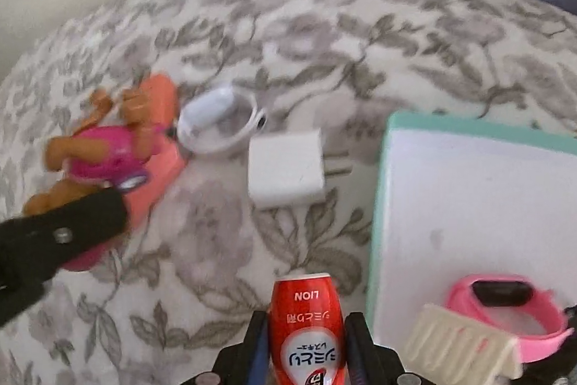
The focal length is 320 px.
### If the box drawn around the white charger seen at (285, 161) is expanded until it covers the pink watch too, which vertical edge of the box stays where it was, the right or left one?
Left.

### Is this statement false or true: the pink watch is not to the left of the white charger?
True.

